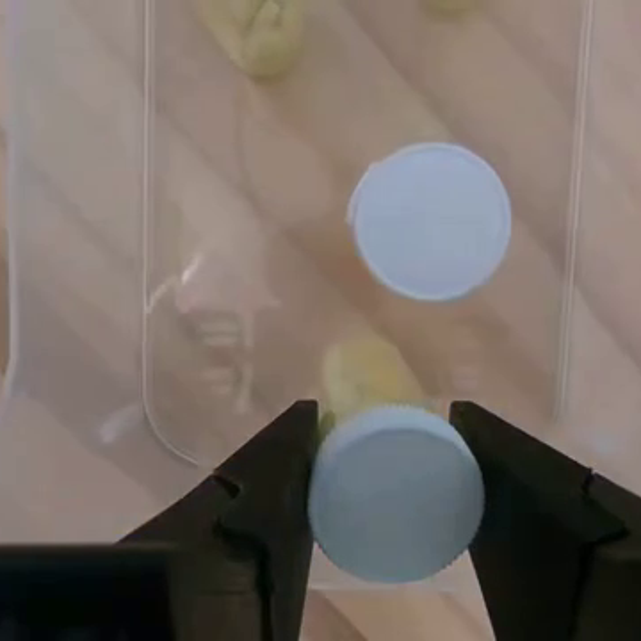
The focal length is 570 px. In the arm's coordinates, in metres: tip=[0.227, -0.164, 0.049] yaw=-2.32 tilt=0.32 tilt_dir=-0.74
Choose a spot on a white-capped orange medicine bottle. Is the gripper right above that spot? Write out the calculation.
White-capped orange medicine bottle: pixel (392, 490)
Going straight down, the gripper lands at: (390, 422)
Gap right in the image: about -0.003 m
Gap up in the image: about -0.004 m
Image right, in the arm's axes = (cos(yaw), sin(yaw)) = (cos(-2.32), sin(-2.32)) = (-0.681, -0.732)
Image up, in the arm's axes = (-sin(yaw), cos(yaw)) = (0.732, -0.681)
Move = gap right * image right + gap up * image up = -0.003 * (-0.681, -0.732) + (-0.004) * (0.732, -0.681) = (-0.001, 0.005) m
Goal = tip + move = (0.227, -0.164) + (-0.001, 0.005) = (0.226, -0.159) m
Length of the move = sqrt((-0.001)^2 + 0.005^2) = 0.005 m
Lined up (within 0.02 m)? 0.005 < 0.02, so yes
